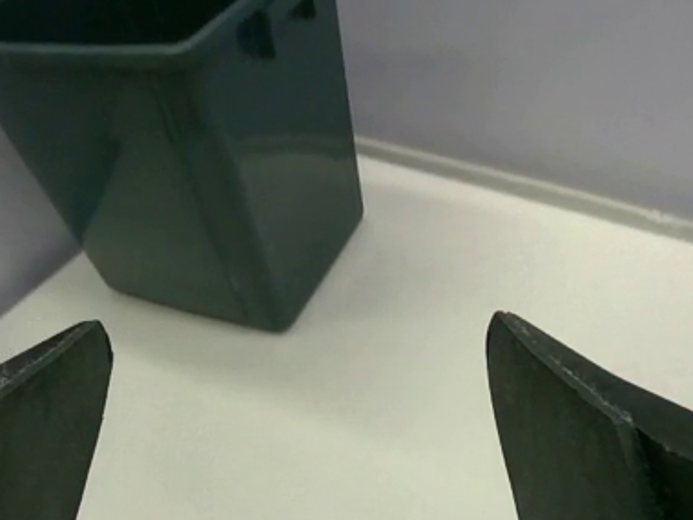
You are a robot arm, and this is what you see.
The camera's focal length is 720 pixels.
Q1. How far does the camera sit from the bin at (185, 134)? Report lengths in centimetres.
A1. 56.5 cm.

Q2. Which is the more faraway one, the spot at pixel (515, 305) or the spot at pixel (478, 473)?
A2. The more distant is the spot at pixel (515, 305).

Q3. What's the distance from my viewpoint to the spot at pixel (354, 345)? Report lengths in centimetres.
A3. The depth is 72.1 cm.

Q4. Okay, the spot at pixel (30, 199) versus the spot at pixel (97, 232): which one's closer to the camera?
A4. Closer: the spot at pixel (97, 232)

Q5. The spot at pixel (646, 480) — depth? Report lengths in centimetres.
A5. It's roughly 7.8 cm from the lens.

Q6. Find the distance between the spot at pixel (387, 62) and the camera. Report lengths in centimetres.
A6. The camera is 90.3 cm from the spot at pixel (387, 62).

